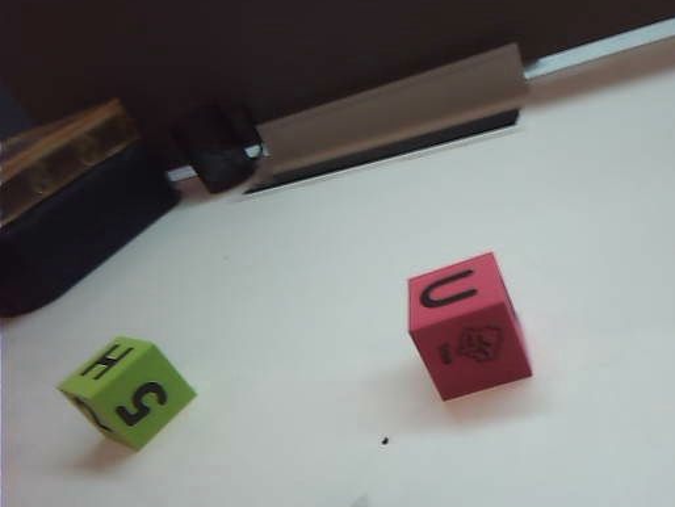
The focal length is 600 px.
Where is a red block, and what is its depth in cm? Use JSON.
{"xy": [465, 330], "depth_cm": 29.5}
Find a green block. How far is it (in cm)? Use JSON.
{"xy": [126, 389], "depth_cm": 38.2}
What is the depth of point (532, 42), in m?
0.68
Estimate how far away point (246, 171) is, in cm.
83.1
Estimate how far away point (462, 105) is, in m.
0.70
